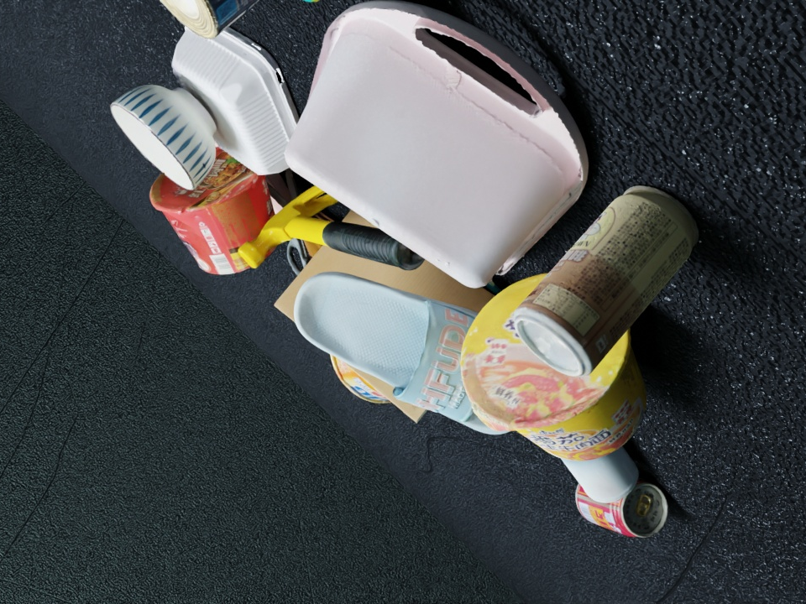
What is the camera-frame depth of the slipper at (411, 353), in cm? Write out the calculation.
Opposite edges: (300, 287), (503, 433)
Actual size across the line of sight ~ 23.3 cm
Size in the image = sqrt((503 - 300)**2 + (433 - 287)**2) = 250 px
Focal length ~ 770 px
Depth = focal length * actual size / size in the image = 770 * 23.3 / 250 = 71.8 cm
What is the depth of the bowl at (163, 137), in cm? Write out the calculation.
Opposite edges: (128, 91), (209, 172)
Actual size across the line of sight ~ 12.0 cm
Size in the image = sqrt((209 - 128)**2 + (172 - 91)**2) = 115 px
Depth = focal length * actual size / size in the image = 770 * 12.0 / 115 = 80.3 cm
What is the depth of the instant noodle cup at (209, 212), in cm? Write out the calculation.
Opposite edges: (161, 174), (238, 273)
Actual size across the line of sight ~ 14.9 cm
Size in the image = sqrt((238 - 161)**2 + (273 - 174)**2) = 125 px
Depth = focal length * actual size / size in the image = 770 * 14.9 / 125 = 91.8 cm
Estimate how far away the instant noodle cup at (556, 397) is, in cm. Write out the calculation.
Opposite edges: (472, 321), (636, 429)
Actual size across the line of sight ~ 16.1 cm
Size in the image = sqrt((636 - 472)**2 + (429 - 321)**2) = 196 px
Depth = focal length * actual size / size in the image = 770 * 16.1 / 196 = 63.3 cm
